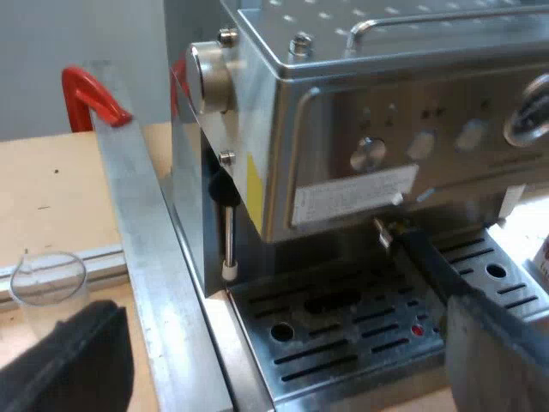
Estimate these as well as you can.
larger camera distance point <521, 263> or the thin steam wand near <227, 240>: point <521, 263>
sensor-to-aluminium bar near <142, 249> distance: 494 mm
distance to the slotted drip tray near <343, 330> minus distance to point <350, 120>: 210 mm
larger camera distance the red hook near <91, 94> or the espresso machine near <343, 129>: the red hook
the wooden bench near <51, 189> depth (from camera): 619 mm
